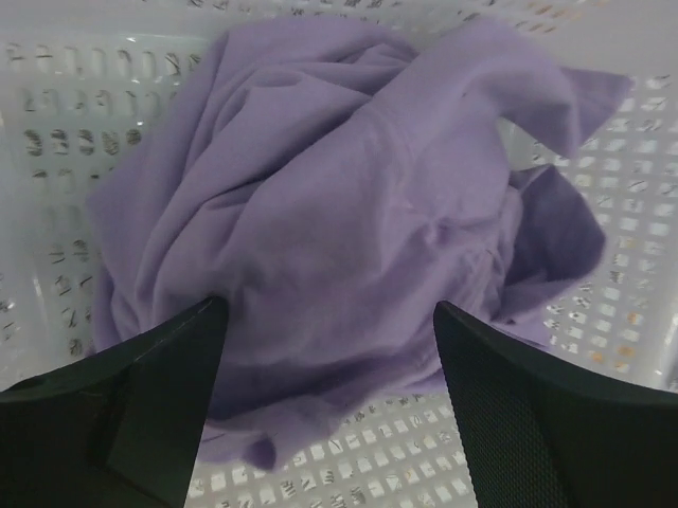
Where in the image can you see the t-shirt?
(350,201)

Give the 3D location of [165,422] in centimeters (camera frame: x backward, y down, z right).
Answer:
(-9.8, 3.9, -3.9)

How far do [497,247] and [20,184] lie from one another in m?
0.227

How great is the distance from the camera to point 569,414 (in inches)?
2.51

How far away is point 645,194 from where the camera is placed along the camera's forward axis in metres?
0.221

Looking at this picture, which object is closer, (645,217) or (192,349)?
(192,349)

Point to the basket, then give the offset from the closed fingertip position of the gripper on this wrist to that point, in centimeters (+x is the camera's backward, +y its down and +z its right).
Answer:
(64,127), offset (-2.5, -7.3, -11.2)

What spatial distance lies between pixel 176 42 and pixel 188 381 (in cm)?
14.9

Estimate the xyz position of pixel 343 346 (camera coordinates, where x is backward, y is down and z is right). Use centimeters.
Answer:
(-16.5, 3.5, 0.5)

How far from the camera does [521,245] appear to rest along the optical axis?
0.264m

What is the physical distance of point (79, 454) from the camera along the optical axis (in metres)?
0.065

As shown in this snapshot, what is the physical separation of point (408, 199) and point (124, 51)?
0.136 metres

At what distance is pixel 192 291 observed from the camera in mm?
146

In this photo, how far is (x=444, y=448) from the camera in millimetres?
340

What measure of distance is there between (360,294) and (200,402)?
0.070 m

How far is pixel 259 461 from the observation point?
167 mm

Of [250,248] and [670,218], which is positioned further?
[670,218]

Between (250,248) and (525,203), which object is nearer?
(250,248)

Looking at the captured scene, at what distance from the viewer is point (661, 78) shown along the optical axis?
20.4cm
